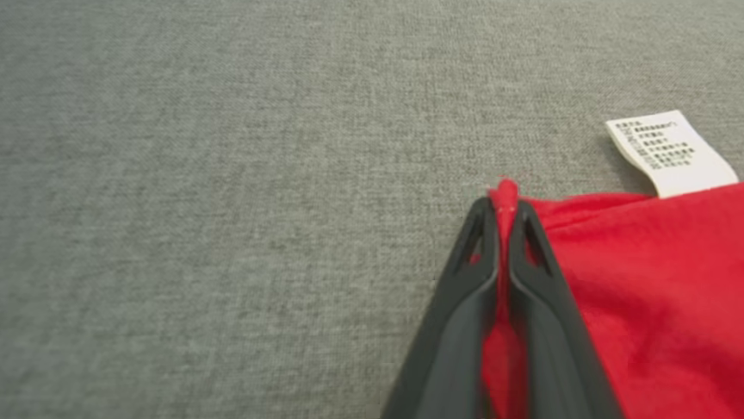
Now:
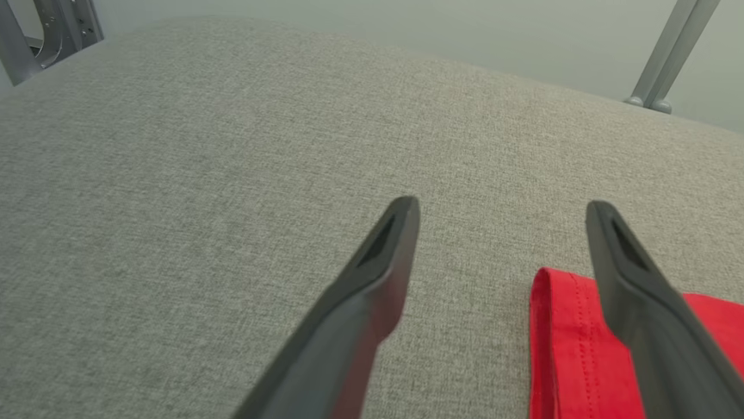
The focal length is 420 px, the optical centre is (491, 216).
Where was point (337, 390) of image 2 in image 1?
on the gripper
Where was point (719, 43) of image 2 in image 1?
out of view
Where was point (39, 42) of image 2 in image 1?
out of view
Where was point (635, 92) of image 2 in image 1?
out of view
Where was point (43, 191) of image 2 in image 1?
out of view
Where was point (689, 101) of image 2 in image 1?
out of view
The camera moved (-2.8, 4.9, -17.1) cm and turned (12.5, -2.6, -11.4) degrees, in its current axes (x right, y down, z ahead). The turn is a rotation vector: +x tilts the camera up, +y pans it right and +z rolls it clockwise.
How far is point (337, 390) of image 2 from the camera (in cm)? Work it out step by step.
In image 1: it moves with the camera, so can't triangulate
Depth ~ 6.8 cm
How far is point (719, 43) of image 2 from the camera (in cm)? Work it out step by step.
In image 1: out of view, so can't triangulate
Depth ~ 63.5 cm
